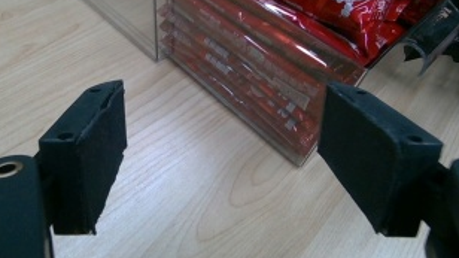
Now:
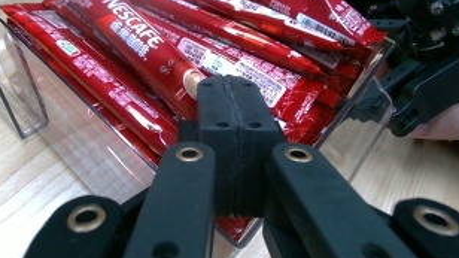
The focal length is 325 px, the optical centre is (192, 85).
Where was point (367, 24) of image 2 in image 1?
out of view
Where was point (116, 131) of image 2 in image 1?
[265, 24]
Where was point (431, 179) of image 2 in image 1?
out of view
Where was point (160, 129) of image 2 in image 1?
[298, 19]
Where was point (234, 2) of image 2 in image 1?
out of view
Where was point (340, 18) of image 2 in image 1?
out of view
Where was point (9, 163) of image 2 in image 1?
[150, 76]
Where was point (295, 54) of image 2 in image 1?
out of view
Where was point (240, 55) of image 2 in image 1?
out of view
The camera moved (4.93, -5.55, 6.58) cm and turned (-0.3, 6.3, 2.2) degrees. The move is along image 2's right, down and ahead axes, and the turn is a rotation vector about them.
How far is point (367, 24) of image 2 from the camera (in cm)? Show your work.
In image 1: out of view, so can't triangulate
Depth ≈ 16.1 cm
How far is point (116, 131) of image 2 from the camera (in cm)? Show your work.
In image 1: (265, 24)
Lens distortion: small
With the camera's turn undone = (265, 24) rotated by (0.3, -6.3, -2.2) degrees = (226, 21)
Parallax in x = 226 − 116 = 110 px
Pixels from centre = 226 − 192 = 34 px
Depth = (focal length × move right − pixels from centre × move ahead) / parallax = (325 × 4.93 − 34 × 6.58) / 110 = (1602.25 − 223.72) / 110 = 1378.53 / 110 = 12.5 cm
